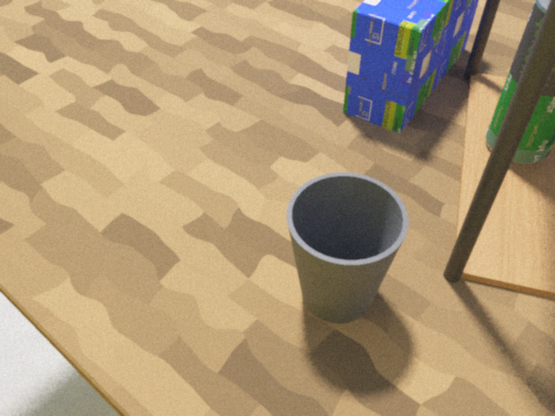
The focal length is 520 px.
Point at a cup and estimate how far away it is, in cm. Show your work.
Pixel: (344, 232)
Endpoints: (305, 303), (368, 177)
Size in pixels = sqrt((368 - 305)^2 + (303 - 177)^2) = 141 px
Physical size ≈ 9.3 cm
Distance = focal length * physical size / size in pixels = 520 * 9.3 / 141 = 34.3 cm
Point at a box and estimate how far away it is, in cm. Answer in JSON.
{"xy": [401, 55], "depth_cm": 42.1}
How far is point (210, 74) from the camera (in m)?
0.541
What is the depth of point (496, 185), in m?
0.295
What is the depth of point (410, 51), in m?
0.414
